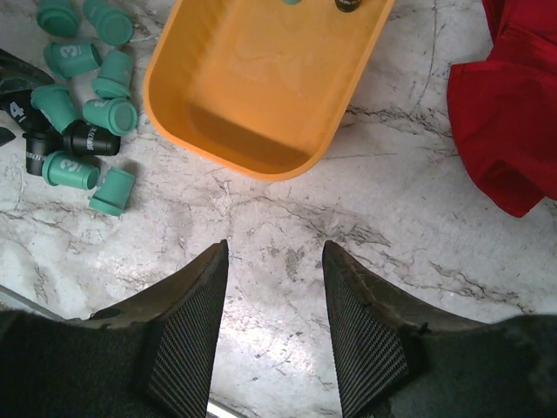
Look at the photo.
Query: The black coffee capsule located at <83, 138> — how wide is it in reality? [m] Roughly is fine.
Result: 0.03 m
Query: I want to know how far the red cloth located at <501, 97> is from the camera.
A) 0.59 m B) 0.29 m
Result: B) 0.29 m
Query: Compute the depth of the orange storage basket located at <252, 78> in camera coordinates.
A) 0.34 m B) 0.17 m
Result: A) 0.34 m
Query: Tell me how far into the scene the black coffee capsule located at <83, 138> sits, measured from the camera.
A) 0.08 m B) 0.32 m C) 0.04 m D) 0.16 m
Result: B) 0.32 m
